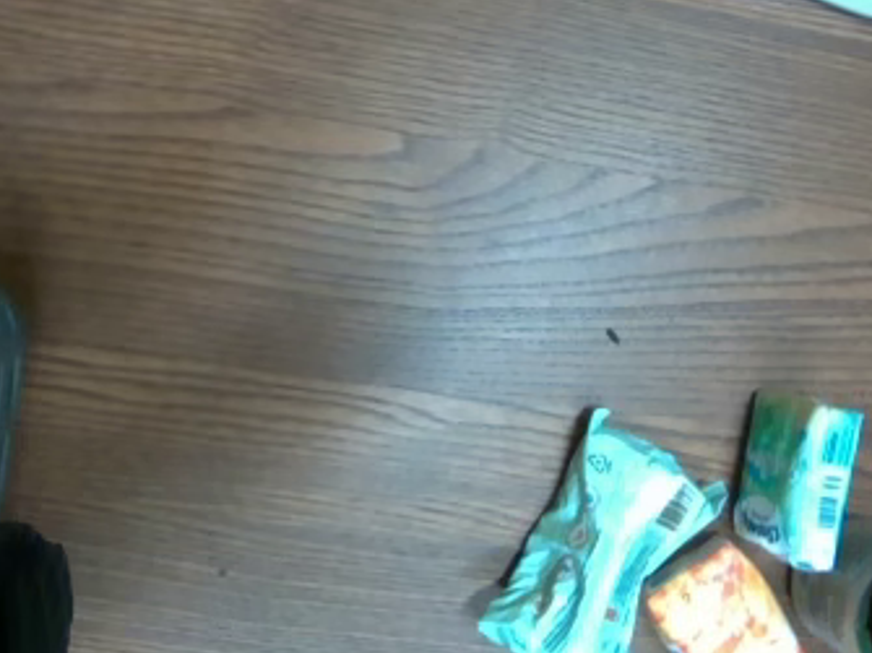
Is the orange packet seen at column 714, row 612 rightward of where the gripper currently is? (Y/N)
Answer:
Y
For the next grasp on the pale green plastic packet seen at column 628, row 511, shift left or shift right?
Answer:
right
Which way, up or down in its own camera frame, should the end effector shift to point directly at the orange packet seen at column 714, row 612?
Answer:
down
